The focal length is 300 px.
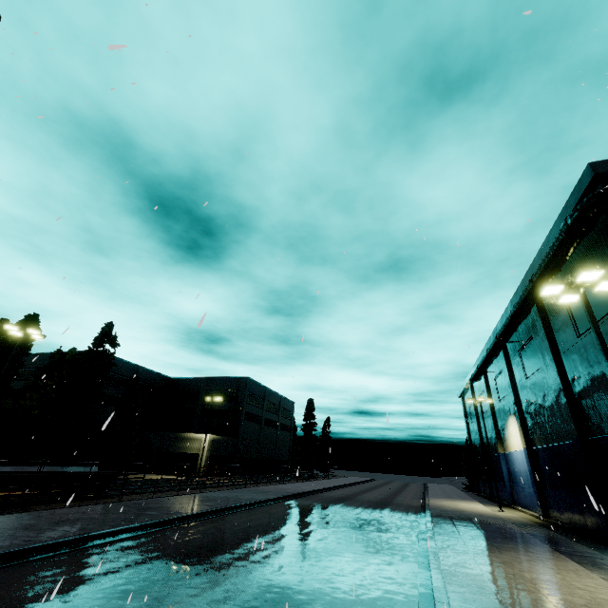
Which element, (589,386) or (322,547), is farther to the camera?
(589,386)

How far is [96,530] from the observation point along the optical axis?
11.5 metres

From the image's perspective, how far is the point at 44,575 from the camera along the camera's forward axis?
798cm

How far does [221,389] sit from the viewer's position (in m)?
53.5

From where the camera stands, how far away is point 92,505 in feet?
52.7

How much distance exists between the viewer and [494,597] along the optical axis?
793 centimetres

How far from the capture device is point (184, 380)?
56.7m

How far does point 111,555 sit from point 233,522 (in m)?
7.23

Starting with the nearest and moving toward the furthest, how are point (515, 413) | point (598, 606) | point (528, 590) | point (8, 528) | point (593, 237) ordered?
point (598, 606)
point (528, 590)
point (8, 528)
point (593, 237)
point (515, 413)

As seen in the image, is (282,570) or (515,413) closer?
(282,570)

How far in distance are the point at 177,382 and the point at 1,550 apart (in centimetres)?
5127

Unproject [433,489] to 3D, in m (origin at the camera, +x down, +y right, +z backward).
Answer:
(29.55, 20.63, -48.38)

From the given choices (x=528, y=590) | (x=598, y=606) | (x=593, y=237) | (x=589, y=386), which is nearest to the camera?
(x=598, y=606)

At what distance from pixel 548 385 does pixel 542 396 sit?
1674mm

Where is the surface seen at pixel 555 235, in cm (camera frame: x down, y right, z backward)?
(-393, 1434, -1734)

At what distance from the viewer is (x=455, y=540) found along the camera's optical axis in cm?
1417

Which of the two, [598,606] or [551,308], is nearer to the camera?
[598,606]

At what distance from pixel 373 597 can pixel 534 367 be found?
77.6 ft

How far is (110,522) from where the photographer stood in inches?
508

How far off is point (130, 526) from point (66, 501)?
25.0 feet

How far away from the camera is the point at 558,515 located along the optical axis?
73.7 feet

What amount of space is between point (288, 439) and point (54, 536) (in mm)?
62392

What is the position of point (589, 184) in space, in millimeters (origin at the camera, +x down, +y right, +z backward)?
(-5537, 13257, -14117)
